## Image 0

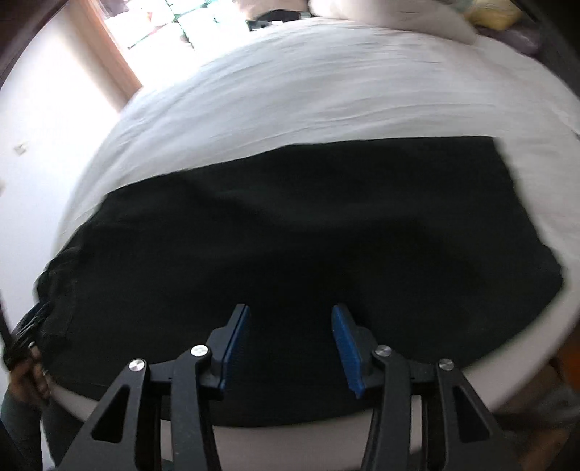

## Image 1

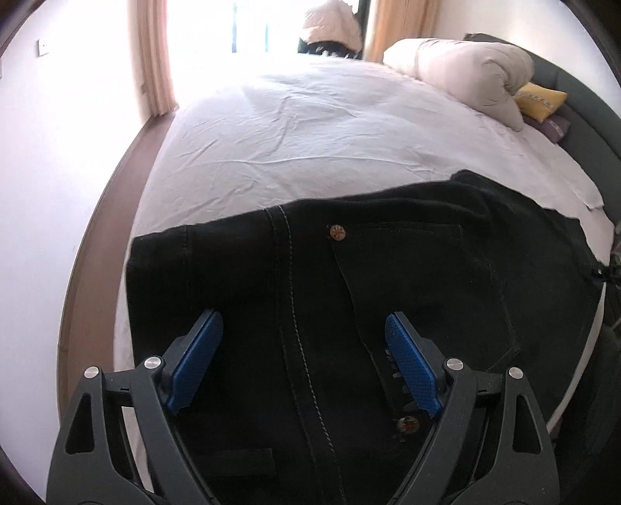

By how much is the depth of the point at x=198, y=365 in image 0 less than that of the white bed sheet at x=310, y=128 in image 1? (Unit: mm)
251
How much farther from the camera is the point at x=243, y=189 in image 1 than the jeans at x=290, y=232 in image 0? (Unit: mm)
76
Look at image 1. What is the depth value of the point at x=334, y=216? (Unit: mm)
152
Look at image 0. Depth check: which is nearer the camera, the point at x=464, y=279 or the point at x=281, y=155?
point at x=464, y=279
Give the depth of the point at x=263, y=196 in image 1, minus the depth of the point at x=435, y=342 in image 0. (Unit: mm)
117
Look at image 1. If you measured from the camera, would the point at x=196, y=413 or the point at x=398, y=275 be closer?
point at x=196, y=413
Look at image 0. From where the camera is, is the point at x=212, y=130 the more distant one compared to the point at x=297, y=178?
Yes
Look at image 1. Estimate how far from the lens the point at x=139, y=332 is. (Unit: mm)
104
